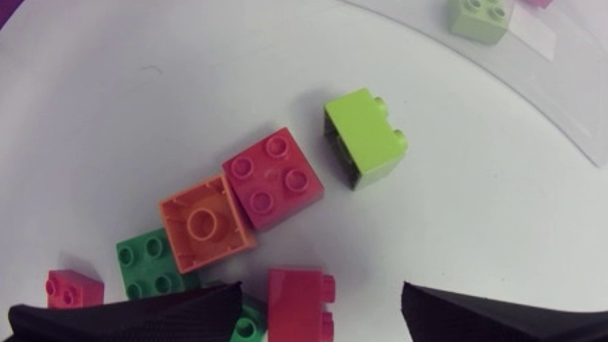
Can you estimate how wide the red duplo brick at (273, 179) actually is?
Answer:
0.032 meters.
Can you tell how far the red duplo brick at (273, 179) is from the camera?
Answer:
0.120 meters.
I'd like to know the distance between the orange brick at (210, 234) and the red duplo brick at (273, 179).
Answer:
0.033 meters.
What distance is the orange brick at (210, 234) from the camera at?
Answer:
0.114 meters.
